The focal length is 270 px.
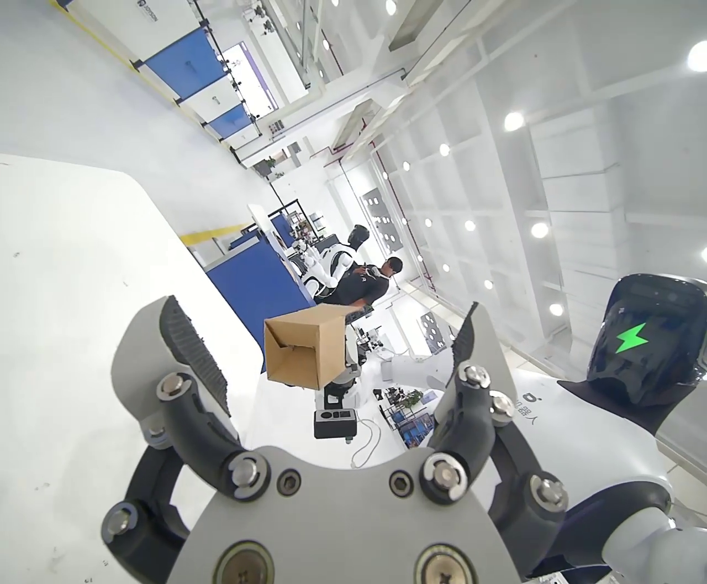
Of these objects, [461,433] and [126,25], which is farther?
[126,25]

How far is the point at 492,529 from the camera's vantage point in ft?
0.167

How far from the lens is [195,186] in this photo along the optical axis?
3.167 metres

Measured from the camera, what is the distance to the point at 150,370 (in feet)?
0.261

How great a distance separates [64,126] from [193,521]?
2.383 metres

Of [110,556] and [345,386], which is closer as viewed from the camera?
[110,556]

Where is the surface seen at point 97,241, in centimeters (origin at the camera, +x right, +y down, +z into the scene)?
(-41.0, -9.5, 41.7)

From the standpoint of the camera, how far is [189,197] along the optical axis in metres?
2.824

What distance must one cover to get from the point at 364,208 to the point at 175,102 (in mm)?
4144

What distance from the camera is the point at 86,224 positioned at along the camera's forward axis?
1.350ft

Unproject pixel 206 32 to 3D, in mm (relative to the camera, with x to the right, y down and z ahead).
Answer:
(-1790, -3452, 3146)

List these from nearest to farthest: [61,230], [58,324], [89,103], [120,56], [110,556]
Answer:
1. [110,556]
2. [58,324]
3. [61,230]
4. [89,103]
5. [120,56]

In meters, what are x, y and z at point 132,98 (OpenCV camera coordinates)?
(-2.293, -2.175, 2.650)

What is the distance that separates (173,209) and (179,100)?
2.860m

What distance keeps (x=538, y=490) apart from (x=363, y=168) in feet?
23.589

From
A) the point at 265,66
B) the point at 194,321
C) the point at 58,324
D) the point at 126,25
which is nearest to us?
the point at 58,324

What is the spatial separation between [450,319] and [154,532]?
23.440 ft

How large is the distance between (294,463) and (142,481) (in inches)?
1.91

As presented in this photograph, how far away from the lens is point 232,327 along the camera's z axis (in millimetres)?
723

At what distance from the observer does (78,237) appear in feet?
1.262

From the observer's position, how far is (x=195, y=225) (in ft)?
8.650

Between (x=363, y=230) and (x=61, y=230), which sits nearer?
(x=61, y=230)

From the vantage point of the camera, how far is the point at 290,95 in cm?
542.1
